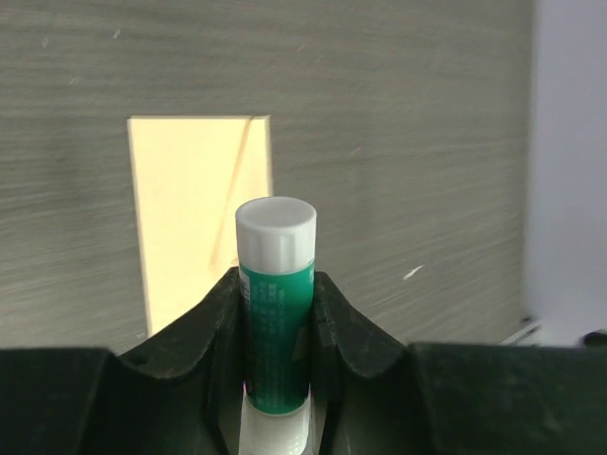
How far does the spot at (x=242, y=94) lie from the point of view of this shot? Its depth is about 13.1 in.
In this picture, how far from the camera is the spot at (x=548, y=167)? It's 26.2 in away.
Camera-to-spot at (x=228, y=9) range? The depth is 12.5 in.
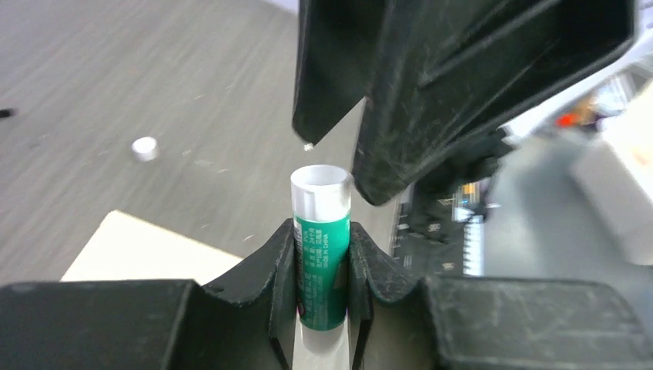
How far does the spot at (x=48, y=109) lie from the point of view of this shot? Its depth is about 15.4 in.
In this picture, how far from the camera is the spot at (x=385, y=280)? It's 3.2 in away.
Camera-to-spot at (x=247, y=121) range? The depth is 18.5 in.
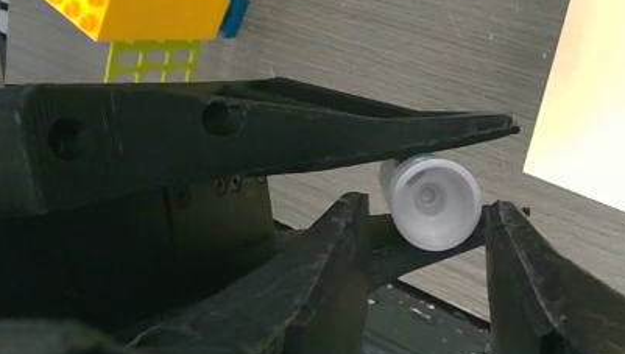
How far does the spot at (x=315, y=74) lie from the point of view of this shot? Its depth is about 18.4 in.
In this picture, how far from the camera is the spot at (x=312, y=117)? It's 6.2 in away.
Camera-to-spot at (x=363, y=91) range? The depth is 17.6 in.
